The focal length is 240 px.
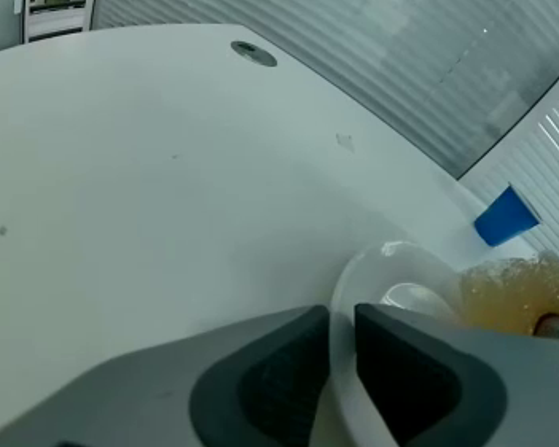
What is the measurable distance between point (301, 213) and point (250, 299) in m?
0.064

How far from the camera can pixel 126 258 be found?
9.9 cm

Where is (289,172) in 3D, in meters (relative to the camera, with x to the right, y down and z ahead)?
(0.006, -0.036, 0.170)

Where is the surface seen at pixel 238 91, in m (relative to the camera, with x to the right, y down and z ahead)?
(-0.043, -0.119, 0.204)

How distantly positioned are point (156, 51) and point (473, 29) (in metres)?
0.447

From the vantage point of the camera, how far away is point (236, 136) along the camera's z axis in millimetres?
168

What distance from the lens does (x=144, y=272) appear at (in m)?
0.099

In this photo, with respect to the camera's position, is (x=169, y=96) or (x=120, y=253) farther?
(x=169, y=96)

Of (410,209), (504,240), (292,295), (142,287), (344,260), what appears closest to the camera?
(142,287)

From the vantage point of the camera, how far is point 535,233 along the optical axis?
37.7 centimetres

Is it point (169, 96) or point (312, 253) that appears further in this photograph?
point (169, 96)

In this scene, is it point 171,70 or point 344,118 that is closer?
point 171,70

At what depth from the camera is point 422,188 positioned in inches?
9.96

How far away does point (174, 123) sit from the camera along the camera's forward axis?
150mm

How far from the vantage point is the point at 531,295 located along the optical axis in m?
0.086

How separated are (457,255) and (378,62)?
0.338 meters

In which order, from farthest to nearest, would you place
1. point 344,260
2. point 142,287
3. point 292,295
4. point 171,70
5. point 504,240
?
point 504,240 > point 171,70 > point 344,260 > point 292,295 > point 142,287

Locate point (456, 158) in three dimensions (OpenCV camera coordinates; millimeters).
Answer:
(338, -119, 369)

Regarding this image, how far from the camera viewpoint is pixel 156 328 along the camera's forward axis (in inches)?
3.54

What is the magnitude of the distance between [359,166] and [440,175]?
0.195m

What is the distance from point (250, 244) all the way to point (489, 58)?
0.458 meters

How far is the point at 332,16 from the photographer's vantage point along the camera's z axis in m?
0.308

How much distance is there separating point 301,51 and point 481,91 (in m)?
0.338
